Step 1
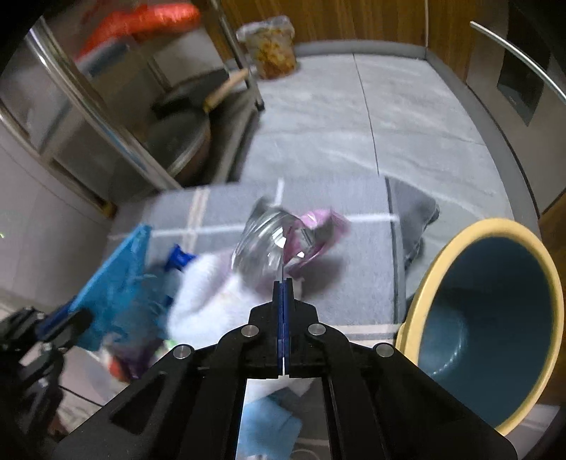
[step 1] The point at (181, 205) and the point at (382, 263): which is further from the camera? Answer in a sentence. Depth comparison of the point at (181, 205) and the point at (382, 263): the farther is the point at (181, 205).
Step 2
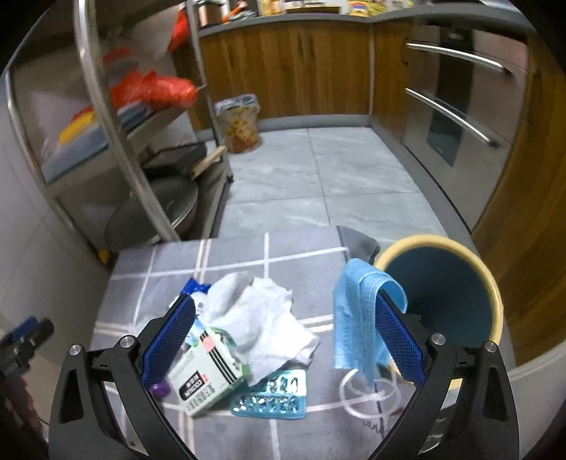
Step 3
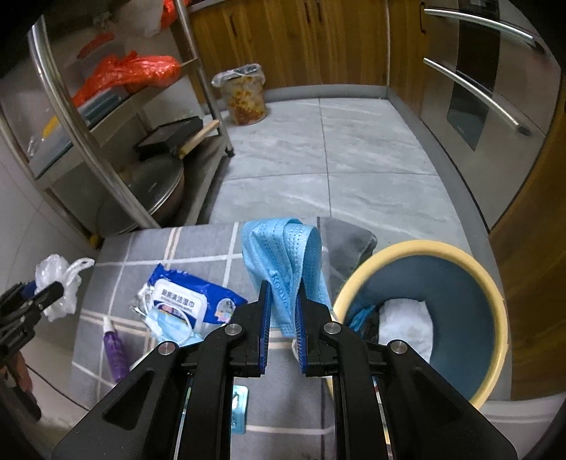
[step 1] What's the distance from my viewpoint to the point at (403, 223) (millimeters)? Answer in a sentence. The point at (403, 223) has a depth from the camera of 256 mm.
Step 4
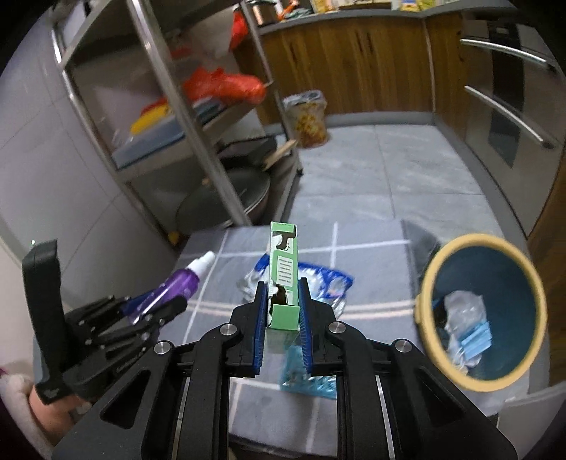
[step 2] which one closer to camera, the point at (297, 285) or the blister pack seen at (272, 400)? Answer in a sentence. Between the blister pack seen at (272, 400) and the point at (297, 285), the nearer to the camera turns out to be the blister pack seen at (272, 400).
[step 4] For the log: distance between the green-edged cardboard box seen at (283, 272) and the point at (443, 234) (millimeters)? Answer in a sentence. Measured point to point, the green-edged cardboard box seen at (283, 272) and the point at (443, 234) are 699 mm apart.
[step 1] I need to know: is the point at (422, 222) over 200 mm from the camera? yes
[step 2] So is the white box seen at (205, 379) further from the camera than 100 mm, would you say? yes
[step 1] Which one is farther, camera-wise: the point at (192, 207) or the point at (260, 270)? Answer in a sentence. Ranking the point at (192, 207) and the point at (260, 270) by depth, the farther comes out as the point at (192, 207).
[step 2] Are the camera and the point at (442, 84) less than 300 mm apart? no
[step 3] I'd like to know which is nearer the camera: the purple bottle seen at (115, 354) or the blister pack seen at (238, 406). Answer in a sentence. Of the purple bottle seen at (115, 354) and the blister pack seen at (238, 406), the camera is closer to the blister pack.
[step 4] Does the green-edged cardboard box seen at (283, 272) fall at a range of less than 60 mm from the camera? no
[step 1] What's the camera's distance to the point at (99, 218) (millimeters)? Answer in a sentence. Measured from the camera, the point at (99, 218) is 505 mm away.
